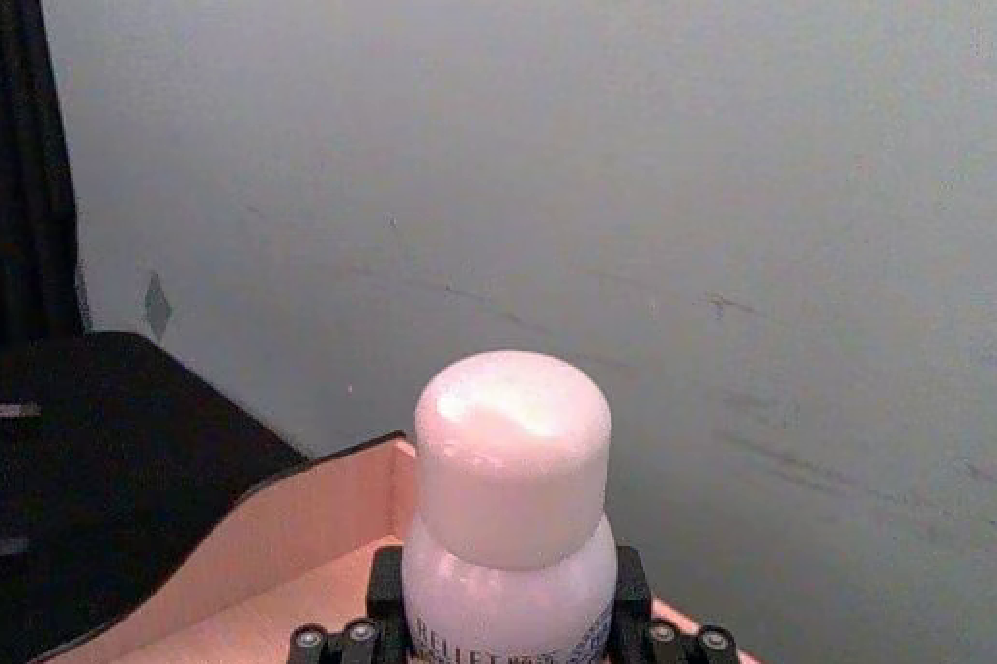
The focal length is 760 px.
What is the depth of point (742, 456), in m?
0.338
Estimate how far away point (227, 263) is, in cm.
65.6
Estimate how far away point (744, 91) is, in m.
0.299
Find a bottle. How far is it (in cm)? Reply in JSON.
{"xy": [507, 549], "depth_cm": 12.2}
